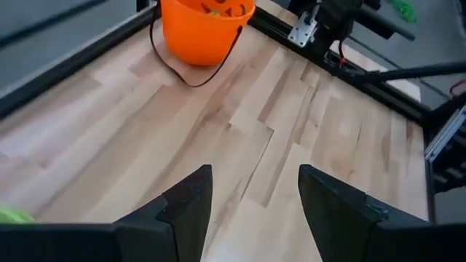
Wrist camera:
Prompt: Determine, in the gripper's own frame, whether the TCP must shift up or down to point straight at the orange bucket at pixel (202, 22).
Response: Shift up.

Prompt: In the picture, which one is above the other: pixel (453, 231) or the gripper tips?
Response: In the picture, the gripper tips are above pixel (453, 231).

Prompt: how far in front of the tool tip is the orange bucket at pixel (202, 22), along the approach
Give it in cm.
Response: About 34.3 centimeters.

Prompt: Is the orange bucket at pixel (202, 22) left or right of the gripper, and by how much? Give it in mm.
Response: Should be 66 millimeters to the left.

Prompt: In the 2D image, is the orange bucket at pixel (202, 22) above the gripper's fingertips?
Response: Yes.

